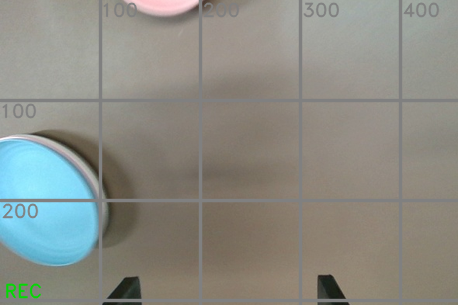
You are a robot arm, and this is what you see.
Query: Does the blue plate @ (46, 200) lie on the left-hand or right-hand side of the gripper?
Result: left
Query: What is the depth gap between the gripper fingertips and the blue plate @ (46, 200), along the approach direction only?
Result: 27.8 cm
